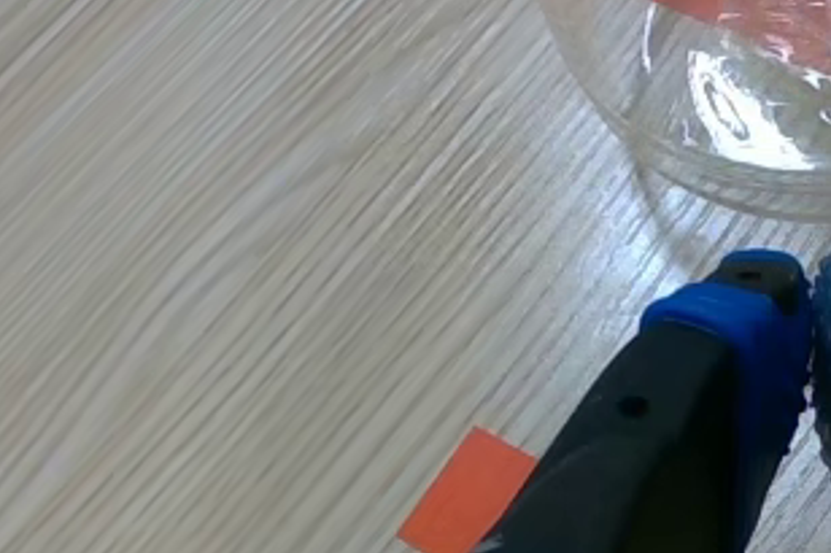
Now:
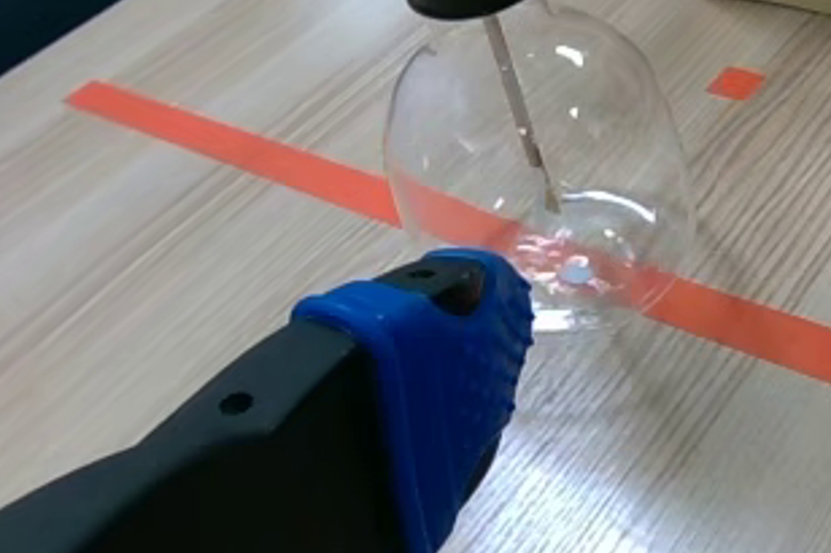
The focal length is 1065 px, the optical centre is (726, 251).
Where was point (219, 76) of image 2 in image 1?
out of view
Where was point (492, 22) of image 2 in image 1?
out of view
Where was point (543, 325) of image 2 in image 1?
[811, 164]
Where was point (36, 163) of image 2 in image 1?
out of view
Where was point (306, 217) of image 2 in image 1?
out of view
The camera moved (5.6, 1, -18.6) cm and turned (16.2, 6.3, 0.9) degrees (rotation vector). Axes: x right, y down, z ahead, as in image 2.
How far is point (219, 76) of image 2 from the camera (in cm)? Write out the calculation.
Match in image 1: out of view, so can't triangulate
Estimated depth ≈ 51.2 cm
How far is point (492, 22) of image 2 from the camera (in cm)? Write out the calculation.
Match in image 1: out of view, so can't triangulate
Estimated depth ≈ 29.1 cm
